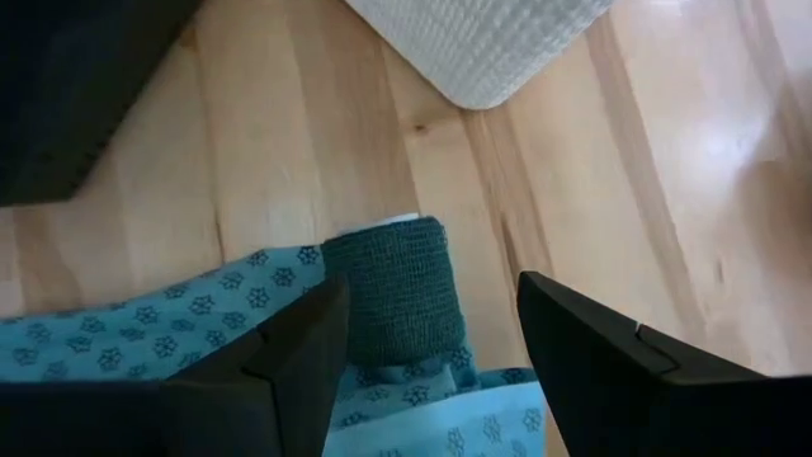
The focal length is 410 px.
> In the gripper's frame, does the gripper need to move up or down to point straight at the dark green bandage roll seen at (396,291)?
Go down.
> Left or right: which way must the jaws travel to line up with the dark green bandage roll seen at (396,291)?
Left.
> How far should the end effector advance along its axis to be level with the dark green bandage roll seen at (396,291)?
Looks like 4.0 centimetres.
